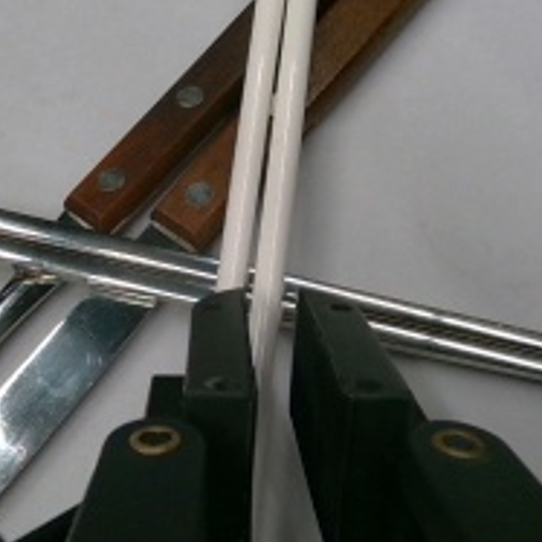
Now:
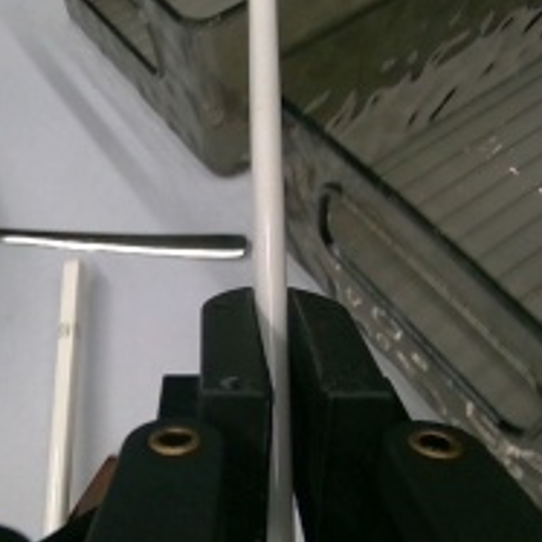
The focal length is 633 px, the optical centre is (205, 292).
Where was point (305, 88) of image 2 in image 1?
out of view
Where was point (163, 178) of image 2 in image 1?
out of view
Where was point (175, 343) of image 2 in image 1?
out of view
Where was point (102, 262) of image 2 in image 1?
out of view
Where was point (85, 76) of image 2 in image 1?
out of view
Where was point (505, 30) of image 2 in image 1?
out of view
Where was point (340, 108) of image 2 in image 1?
out of view
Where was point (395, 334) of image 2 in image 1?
out of view
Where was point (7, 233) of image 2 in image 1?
out of view
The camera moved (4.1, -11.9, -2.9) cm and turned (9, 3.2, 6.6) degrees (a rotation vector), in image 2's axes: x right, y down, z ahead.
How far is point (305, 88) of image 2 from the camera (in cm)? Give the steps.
Match in image 1: out of view, so can't triangulate
Estimated depth ≈ 19.9 cm
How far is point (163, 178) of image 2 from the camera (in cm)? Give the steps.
Match in image 1: out of view, so can't triangulate
Estimated depth ≈ 26.7 cm
